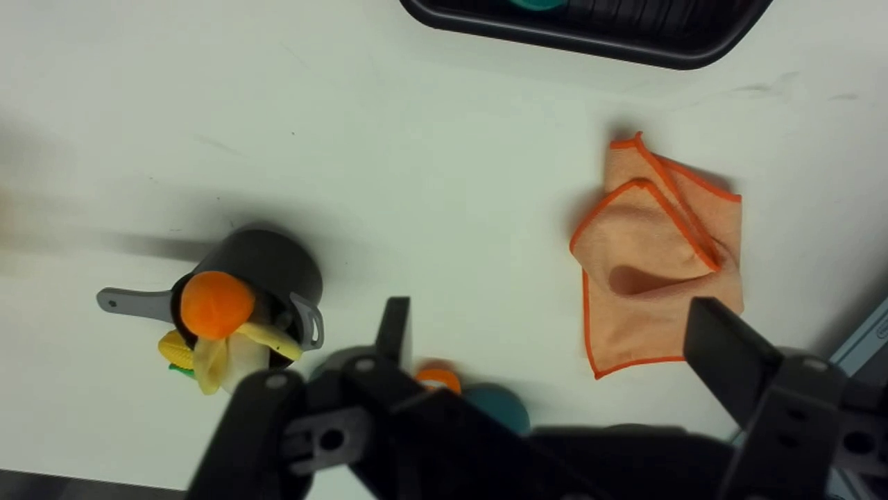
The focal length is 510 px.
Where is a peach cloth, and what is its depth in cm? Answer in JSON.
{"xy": [655, 242], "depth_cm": 43.3}
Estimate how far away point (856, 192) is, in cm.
43.5
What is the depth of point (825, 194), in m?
0.437
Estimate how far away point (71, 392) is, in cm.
62.8
